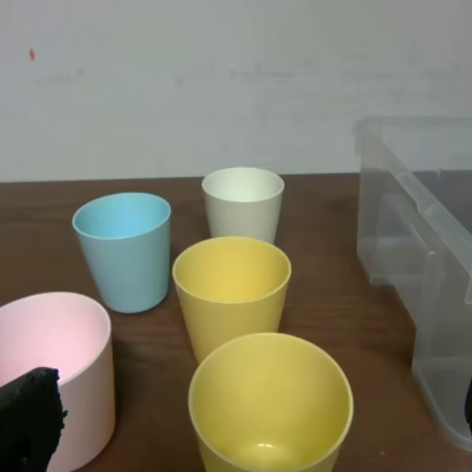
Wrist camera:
what sideways move puts the gripper in line with the light blue cup @ <119, 223>?
Options: 12 cm left | 12 cm right

12 cm left

My fingers vs the yellow cup @ <231, 270>: how far apart, left to right? Roughly is fine.

2 cm left

Does the pink cup @ <47, 329> sit on the left-hand side of the gripper in this picture?
Options: No | Yes

Yes

How far must the end effector move forward until its tips are level with the pink cup @ <47, 329>?
Options: 21 cm | 14 cm

14 cm

